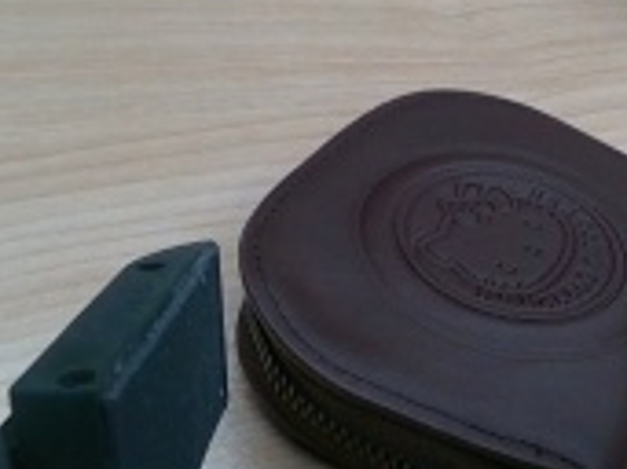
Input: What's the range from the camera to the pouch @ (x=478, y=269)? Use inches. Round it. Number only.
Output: 6
